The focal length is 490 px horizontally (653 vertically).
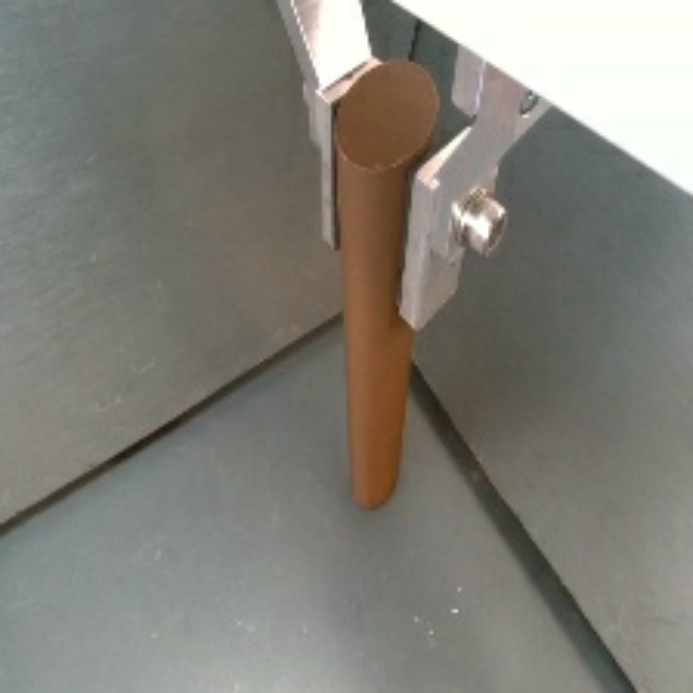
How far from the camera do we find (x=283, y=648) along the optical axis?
0.664 feet

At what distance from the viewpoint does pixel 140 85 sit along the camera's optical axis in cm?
23.0

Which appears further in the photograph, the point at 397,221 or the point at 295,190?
the point at 295,190

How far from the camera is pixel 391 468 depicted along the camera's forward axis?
0.706ft

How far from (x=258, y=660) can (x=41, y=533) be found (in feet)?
0.374

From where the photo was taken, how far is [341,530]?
0.744ft

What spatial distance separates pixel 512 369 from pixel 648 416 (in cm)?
5.7

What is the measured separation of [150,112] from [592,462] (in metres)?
0.233

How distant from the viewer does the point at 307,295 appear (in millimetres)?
271

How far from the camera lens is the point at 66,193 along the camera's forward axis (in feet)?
0.726

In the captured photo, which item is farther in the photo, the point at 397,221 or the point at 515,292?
the point at 515,292

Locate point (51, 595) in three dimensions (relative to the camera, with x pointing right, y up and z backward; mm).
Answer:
(-131, -83, -214)

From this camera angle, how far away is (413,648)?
202 mm

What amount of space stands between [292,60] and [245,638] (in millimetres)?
213

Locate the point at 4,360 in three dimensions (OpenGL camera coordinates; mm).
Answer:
(-152, -5, -217)

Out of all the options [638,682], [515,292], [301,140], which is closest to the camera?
[638,682]

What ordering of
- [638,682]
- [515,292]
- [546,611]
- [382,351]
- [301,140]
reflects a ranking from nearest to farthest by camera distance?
[382,351], [638,682], [546,611], [515,292], [301,140]

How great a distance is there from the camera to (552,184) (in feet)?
0.737

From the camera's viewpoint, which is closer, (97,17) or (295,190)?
(97,17)

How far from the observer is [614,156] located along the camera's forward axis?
0.210 meters

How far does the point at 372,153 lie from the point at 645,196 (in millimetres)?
146

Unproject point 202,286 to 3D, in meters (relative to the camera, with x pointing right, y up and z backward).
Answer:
(-0.073, 0.023, -0.247)

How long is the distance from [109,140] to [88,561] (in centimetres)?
14.6
